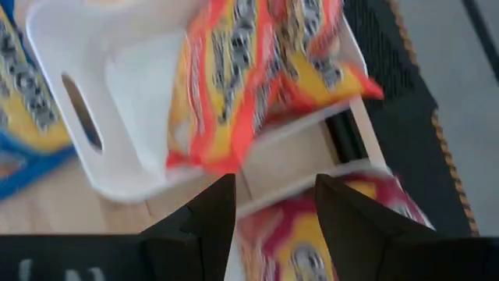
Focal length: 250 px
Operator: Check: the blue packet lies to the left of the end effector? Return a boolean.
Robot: true
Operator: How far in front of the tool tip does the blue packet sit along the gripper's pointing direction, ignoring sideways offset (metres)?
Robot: 0.073 m
